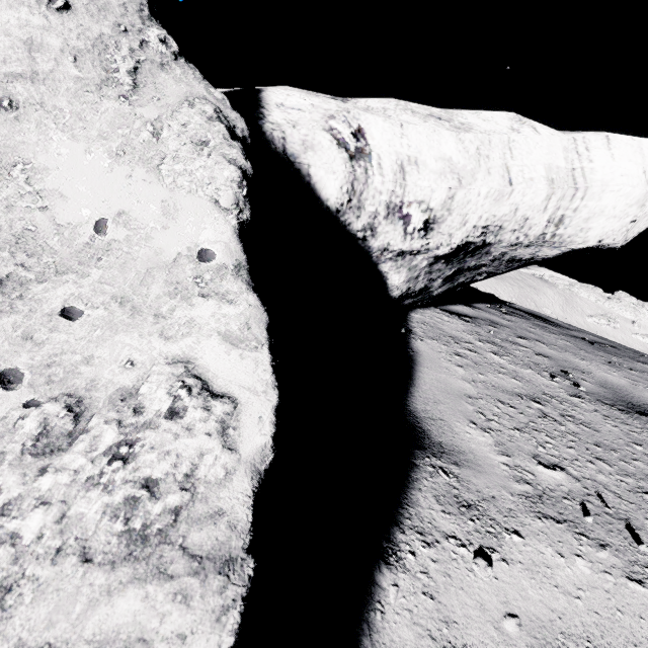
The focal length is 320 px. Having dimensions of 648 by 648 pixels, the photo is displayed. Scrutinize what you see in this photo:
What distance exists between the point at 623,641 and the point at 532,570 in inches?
11.3

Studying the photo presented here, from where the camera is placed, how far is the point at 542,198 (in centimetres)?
294

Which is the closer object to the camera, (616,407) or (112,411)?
(112,411)

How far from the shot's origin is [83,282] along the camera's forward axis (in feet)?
4.09

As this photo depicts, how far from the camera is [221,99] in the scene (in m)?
1.71

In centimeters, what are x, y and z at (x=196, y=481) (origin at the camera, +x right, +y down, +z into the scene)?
(-32, 39, 81)

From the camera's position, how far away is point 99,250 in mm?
1319

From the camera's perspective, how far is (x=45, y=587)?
632 millimetres

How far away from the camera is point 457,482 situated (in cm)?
165

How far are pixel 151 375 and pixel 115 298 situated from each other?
0.42 metres

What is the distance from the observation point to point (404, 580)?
1.22 metres

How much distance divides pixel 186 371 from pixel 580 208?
144 inches

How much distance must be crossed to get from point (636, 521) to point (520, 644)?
1063 mm

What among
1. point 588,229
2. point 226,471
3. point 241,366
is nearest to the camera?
point 226,471

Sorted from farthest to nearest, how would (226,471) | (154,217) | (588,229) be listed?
(588,229)
(154,217)
(226,471)

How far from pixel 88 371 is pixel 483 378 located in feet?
9.25

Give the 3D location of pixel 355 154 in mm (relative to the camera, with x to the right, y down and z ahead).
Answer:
(256, -1360, 2598)

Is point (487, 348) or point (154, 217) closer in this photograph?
point (154, 217)

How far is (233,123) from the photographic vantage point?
66.1 inches

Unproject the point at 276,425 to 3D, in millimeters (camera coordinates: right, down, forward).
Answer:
(-145, 313, 995)

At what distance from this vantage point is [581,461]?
6.57 feet

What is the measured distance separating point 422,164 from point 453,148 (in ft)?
1.21

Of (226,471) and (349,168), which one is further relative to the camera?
(349,168)
